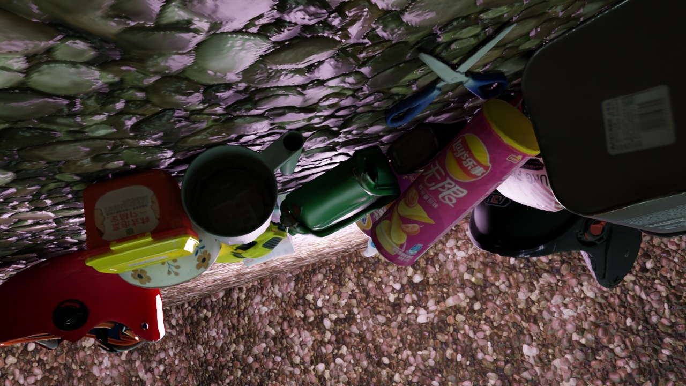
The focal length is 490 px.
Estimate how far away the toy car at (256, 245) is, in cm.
58.3
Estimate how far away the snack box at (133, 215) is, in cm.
45.4
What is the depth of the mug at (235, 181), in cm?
48.2
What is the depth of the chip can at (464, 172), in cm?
53.5
